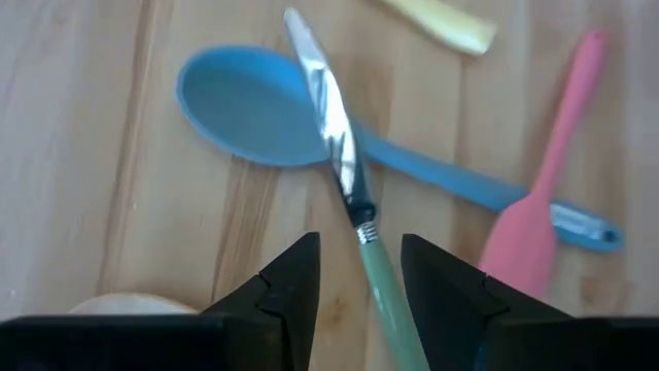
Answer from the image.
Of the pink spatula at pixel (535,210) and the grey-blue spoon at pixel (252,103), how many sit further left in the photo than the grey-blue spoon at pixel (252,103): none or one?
none
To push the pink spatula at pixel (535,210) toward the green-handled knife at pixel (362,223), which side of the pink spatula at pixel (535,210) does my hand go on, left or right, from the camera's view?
right
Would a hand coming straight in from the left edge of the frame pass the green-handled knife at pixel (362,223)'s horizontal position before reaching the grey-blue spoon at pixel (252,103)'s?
no
